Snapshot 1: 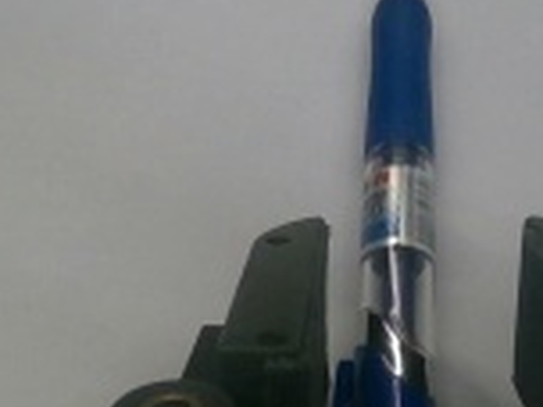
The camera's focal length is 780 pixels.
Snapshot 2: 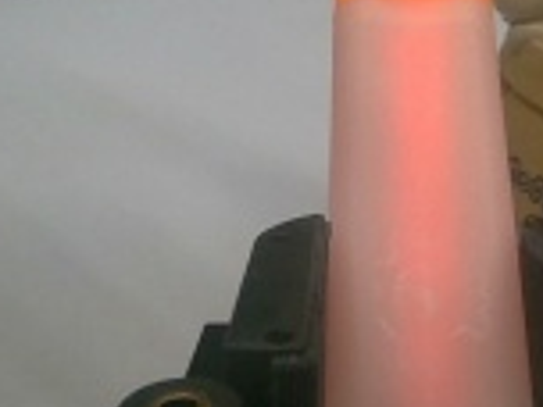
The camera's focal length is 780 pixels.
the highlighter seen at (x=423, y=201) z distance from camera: 9.0 centimetres
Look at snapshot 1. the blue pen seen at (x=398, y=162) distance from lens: 11.3 centimetres
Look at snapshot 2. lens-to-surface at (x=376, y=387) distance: 8.3 centimetres
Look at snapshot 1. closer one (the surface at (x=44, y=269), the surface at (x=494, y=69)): the surface at (x=44, y=269)
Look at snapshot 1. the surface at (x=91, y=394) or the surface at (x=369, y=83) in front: the surface at (x=91, y=394)
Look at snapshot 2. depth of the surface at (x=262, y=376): 6.9 centimetres
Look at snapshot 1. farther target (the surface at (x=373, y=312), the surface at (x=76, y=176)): the surface at (x=76, y=176)
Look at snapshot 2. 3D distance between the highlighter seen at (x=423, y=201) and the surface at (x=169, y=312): 17.6 centimetres
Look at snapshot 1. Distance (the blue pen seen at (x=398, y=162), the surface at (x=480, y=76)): 4.6 centimetres
